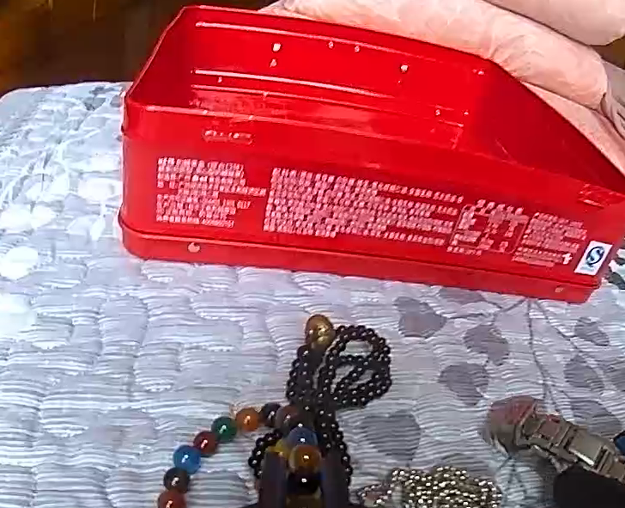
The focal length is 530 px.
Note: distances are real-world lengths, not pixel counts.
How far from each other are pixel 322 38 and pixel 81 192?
0.227 m

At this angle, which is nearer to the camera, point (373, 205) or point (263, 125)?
point (263, 125)

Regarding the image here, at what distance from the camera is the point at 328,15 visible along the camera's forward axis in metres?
0.911

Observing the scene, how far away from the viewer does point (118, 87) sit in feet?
1.236

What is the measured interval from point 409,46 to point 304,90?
3.61 inches

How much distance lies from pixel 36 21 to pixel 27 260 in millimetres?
2052

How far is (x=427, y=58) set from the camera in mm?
404

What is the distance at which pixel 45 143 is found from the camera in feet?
0.951

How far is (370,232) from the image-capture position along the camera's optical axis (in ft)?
0.731

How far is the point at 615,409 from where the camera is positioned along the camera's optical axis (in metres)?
0.203

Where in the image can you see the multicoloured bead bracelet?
[178,492]

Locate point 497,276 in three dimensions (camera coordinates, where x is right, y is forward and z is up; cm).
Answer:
(8.9, 24.5, -0.9)

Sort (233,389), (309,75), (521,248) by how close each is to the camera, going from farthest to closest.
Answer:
(309,75) → (521,248) → (233,389)

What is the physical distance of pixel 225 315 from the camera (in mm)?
203

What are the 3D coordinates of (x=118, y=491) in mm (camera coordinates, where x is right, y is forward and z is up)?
(-56, 134, -67)

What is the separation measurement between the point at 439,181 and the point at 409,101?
0.235 meters

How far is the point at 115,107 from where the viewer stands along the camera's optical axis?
0.348 meters

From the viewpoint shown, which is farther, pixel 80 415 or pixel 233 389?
pixel 233 389
